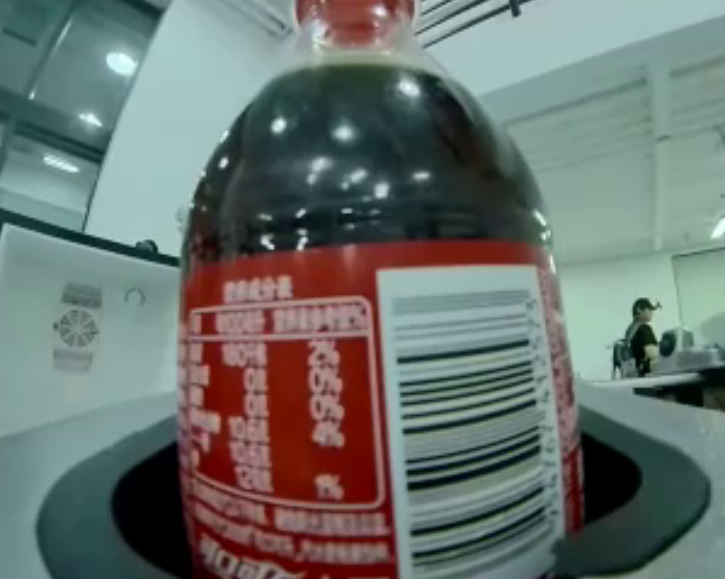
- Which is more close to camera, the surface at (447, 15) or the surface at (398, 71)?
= surface at (398, 71)
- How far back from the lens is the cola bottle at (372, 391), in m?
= 0.06
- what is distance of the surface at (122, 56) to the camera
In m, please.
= 3.05
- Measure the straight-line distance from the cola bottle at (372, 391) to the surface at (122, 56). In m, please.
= 4.66
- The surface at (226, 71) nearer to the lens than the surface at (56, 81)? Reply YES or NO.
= NO
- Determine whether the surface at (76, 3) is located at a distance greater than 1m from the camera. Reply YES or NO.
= YES
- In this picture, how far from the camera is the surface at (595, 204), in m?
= 3.49
